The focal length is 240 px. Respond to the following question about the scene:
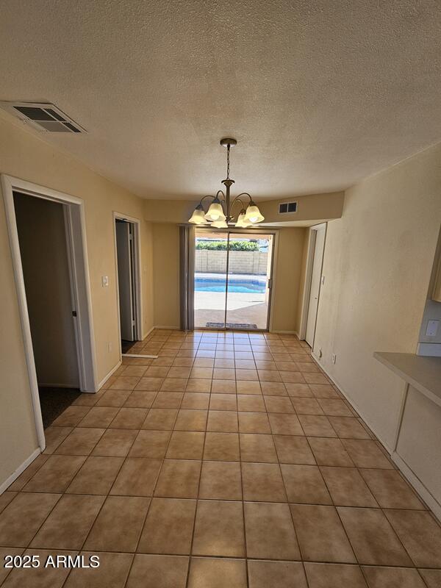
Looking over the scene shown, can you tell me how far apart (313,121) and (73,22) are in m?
1.31

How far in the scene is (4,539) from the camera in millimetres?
1435

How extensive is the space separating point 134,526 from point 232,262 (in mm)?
4259

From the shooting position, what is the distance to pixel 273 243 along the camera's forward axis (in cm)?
492

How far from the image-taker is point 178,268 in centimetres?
499

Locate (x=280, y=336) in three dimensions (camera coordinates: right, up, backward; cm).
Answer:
(124, -88, -507)

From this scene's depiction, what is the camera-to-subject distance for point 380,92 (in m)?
1.24

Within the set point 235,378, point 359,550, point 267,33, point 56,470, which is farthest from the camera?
point 235,378

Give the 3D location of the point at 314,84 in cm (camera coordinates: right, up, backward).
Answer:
(46, 103, -120)

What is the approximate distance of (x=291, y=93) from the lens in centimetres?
127

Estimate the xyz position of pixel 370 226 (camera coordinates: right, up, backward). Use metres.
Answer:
(1.59, 0.72, -2.59)

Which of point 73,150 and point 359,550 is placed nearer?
point 359,550

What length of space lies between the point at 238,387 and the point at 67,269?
2.42m

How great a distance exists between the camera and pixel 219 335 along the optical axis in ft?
16.3

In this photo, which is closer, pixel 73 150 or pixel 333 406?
pixel 73 150

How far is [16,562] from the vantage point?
4.40 feet

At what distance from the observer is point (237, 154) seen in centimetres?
213

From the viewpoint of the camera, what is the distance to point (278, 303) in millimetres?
5121

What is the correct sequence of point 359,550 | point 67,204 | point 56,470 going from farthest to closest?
1. point 67,204
2. point 56,470
3. point 359,550

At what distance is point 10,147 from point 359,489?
3.47m

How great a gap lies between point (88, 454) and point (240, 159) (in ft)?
9.46

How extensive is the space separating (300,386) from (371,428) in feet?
2.95
